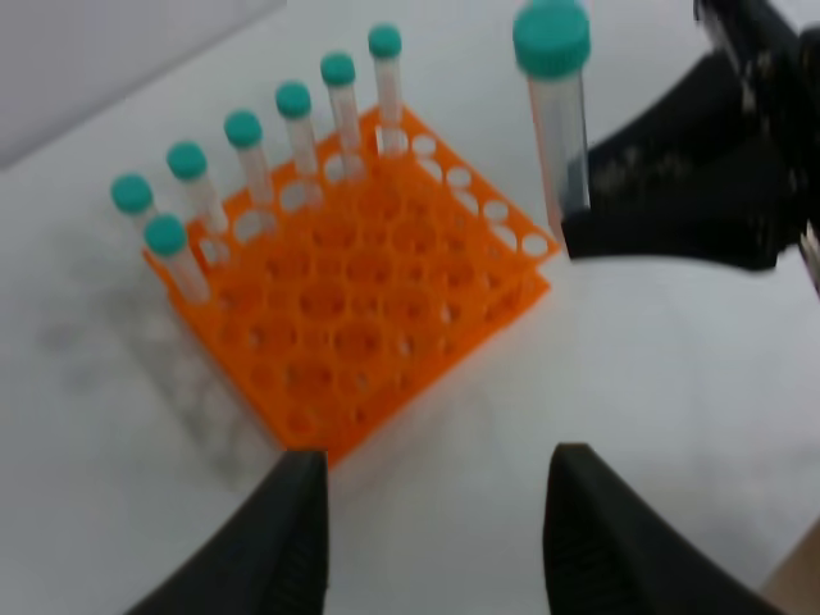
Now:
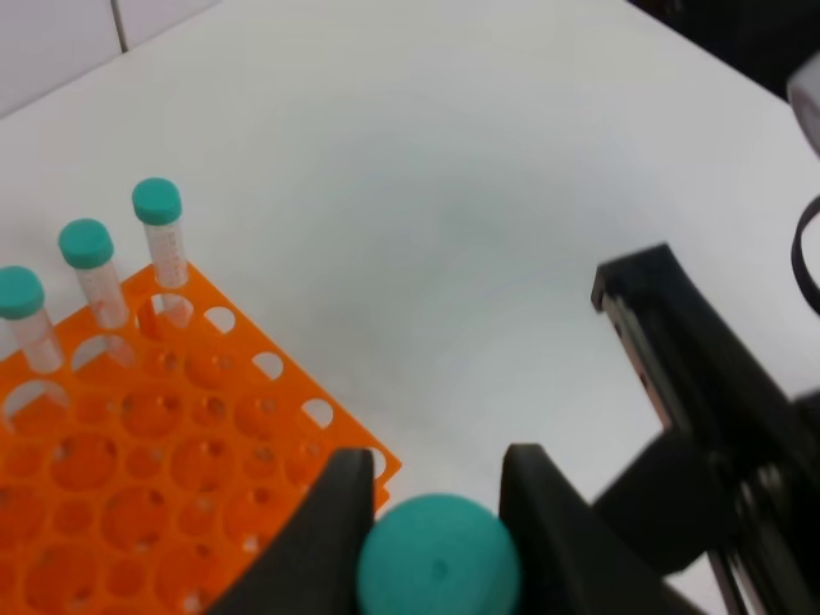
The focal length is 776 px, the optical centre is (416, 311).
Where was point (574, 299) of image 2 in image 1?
hidden
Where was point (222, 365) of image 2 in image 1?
[425, 179]
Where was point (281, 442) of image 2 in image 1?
[468, 231]
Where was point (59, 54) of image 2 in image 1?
out of view
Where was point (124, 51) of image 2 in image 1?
out of view
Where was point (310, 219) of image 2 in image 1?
[491, 92]
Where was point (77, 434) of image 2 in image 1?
[328, 220]
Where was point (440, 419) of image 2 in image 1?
hidden
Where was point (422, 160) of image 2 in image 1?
hidden
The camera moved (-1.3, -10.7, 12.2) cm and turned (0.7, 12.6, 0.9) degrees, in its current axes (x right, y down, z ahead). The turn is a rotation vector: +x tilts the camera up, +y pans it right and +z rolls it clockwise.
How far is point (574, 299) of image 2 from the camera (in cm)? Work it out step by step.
In image 1: hidden, so can't triangulate
Depth: about 49.1 cm
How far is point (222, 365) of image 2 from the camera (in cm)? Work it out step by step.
In image 1: (425, 179)
Lens distortion: small
Corrected for the turn = (425, 179) rotated by (-0.7, -12.6, -0.9) degrees = (250, 187)
Shift in y = 187 - 365 = -178 px
Pixels from centre = 187 - 311 = -124 px
Depth = (focal length * move down - pixels from centre * move ahead) / shift = (776 * (-10.7) - (-124) * 12.2) / (-178) = (-8303.2 - (-1512.8)) / (-178) = -6790.4 / (-178) = 38.1 cm
